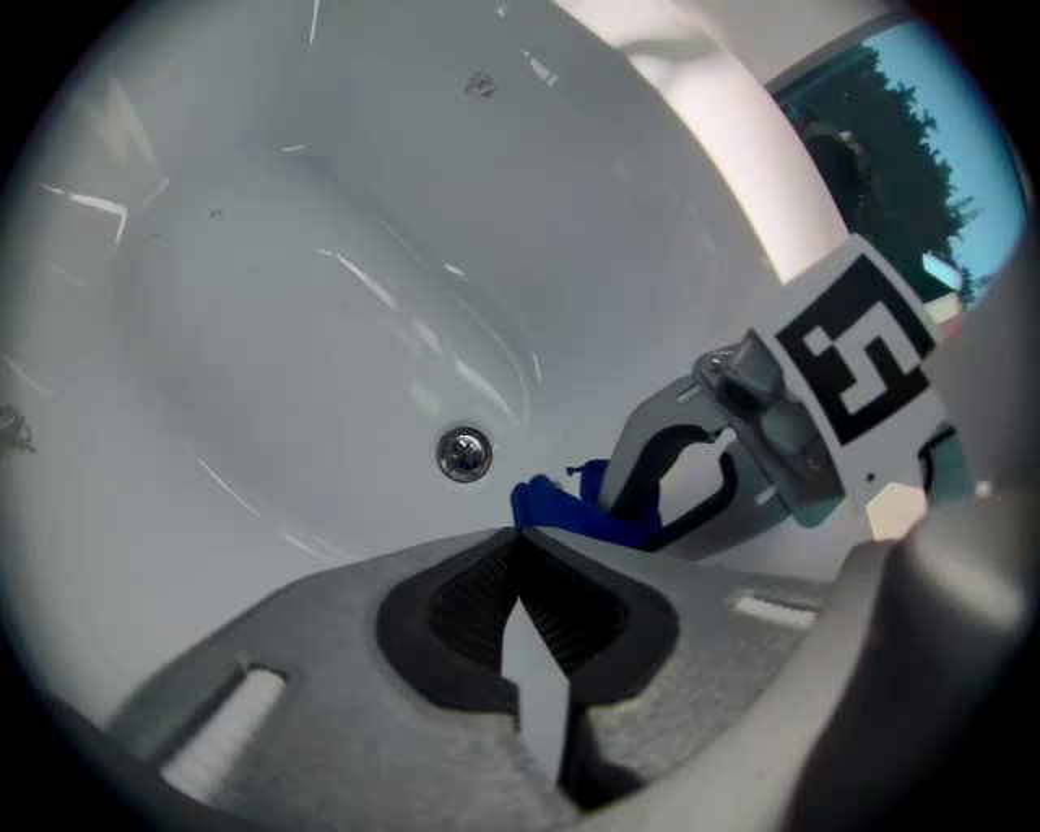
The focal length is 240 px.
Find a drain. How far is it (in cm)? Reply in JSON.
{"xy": [463, 454], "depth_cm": 28.7}
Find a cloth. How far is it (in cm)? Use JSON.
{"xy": [561, 509], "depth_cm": 14.5}
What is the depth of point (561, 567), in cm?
7.5
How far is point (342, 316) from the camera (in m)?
0.242
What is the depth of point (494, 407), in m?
0.311
